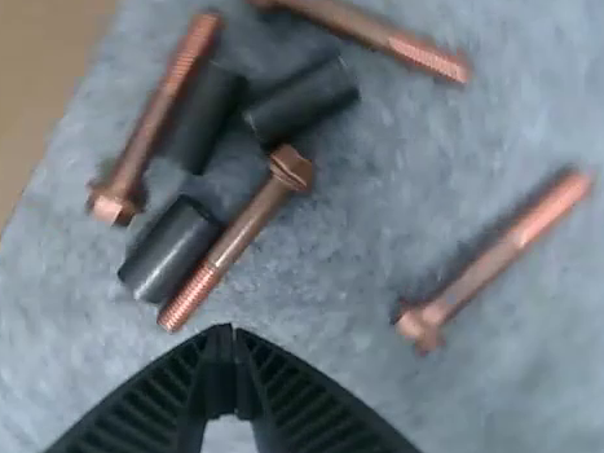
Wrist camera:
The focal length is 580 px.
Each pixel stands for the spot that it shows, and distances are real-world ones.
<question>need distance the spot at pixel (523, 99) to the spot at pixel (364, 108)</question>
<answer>4.9cm</answer>
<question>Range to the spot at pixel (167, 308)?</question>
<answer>19.5cm</answer>
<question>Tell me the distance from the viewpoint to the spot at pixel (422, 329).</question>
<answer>17.8cm</answer>
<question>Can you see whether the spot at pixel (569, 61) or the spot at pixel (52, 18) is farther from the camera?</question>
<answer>The spot at pixel (569, 61)</answer>
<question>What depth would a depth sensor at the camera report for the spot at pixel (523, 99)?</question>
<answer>19.0cm</answer>
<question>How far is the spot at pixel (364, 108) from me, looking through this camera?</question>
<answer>19.4cm</answer>
